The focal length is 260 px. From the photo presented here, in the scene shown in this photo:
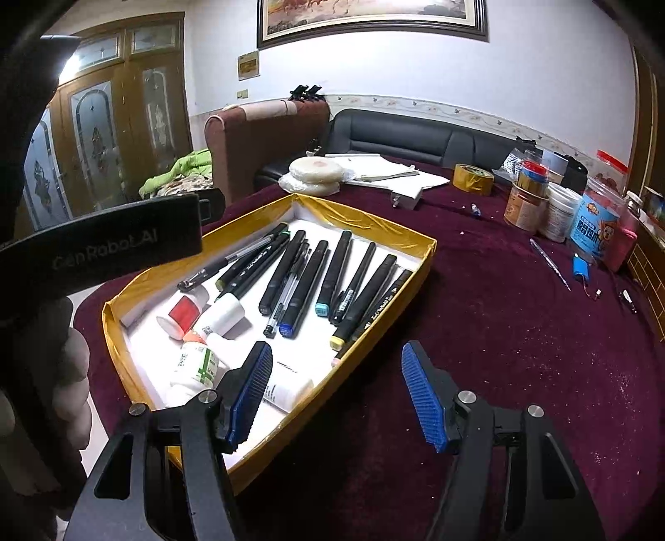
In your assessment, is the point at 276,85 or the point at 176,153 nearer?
the point at 276,85

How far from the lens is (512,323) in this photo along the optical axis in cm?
23.1

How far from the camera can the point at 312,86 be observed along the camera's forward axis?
1515 millimetres

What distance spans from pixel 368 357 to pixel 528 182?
0.43 metres

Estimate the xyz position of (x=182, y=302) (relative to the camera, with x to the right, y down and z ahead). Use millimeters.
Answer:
(-141, 19, 207)

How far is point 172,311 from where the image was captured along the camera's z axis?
197 millimetres

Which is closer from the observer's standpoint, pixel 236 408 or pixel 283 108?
pixel 236 408

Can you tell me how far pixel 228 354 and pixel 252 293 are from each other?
87 mm

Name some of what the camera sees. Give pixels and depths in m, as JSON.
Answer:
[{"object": "markers", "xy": [304, 279], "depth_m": 0.266}]

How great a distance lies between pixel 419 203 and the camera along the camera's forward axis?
45.1cm

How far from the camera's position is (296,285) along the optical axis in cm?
26.1

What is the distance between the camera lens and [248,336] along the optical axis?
0.22 meters

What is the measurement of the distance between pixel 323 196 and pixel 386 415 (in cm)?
39.9

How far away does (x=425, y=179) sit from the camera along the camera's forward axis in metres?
0.55

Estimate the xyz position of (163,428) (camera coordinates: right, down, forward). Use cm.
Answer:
(-5.6, 4.9, 6.0)

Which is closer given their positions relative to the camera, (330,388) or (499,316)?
(330,388)

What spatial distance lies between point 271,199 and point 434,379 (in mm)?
437

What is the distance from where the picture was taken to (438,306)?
25.4cm
